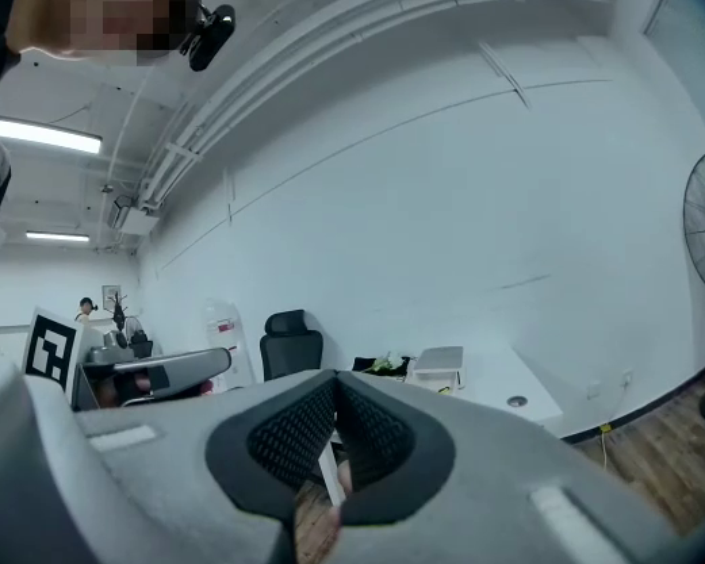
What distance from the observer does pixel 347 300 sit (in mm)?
1284

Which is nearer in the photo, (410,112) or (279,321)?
(410,112)

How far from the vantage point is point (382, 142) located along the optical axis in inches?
44.08

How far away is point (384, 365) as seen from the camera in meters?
1.027

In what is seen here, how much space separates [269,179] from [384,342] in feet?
5.034

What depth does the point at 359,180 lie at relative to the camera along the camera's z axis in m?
1.202

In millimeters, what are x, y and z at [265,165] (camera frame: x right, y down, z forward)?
(-741, -1006, 1520)

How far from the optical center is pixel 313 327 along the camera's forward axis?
1399mm

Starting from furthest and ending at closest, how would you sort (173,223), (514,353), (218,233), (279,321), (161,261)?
(161,261)
(173,223)
(218,233)
(279,321)
(514,353)

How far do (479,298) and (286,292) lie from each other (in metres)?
1.264

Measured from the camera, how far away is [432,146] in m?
1.006

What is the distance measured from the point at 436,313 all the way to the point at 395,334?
262 millimetres

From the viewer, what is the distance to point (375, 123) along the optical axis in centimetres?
112.6

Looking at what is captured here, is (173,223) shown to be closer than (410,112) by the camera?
No

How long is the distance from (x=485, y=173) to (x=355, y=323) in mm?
1140

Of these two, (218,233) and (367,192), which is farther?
(218,233)

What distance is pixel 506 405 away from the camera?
51.4cm

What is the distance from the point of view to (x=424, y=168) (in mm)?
1039

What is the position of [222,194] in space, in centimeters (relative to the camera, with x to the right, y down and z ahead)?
(-135.0, -91.5, 178.7)

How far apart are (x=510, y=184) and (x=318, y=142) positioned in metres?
1.274

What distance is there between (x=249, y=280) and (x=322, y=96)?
1.670 m

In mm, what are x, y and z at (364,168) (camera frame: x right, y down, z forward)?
(84, -715, 1181)

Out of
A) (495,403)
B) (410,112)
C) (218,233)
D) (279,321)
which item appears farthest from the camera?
(218,233)
